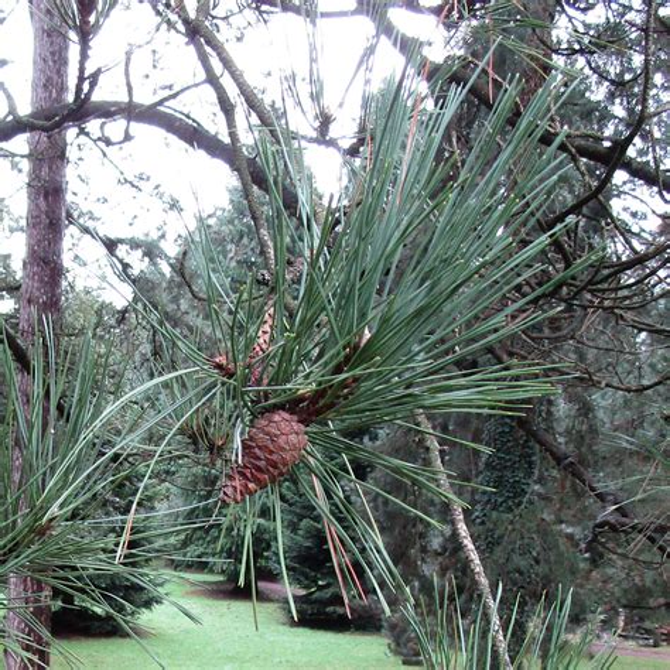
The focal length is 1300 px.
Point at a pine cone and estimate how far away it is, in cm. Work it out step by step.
Position in the image: (265, 455)
Opposite edges: (226, 502), (296, 417)
Size in the image = √((296 − 226)² + (502 − 417)²) = 110 px
True size ≈ 9.0 cm
Distance = focal length × true size ÷ size in the image = 1300 × 9.0 ÷ 110 = 106.4 cm
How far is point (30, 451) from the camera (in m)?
1.110
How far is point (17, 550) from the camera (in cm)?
109.4
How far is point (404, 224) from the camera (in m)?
1.061
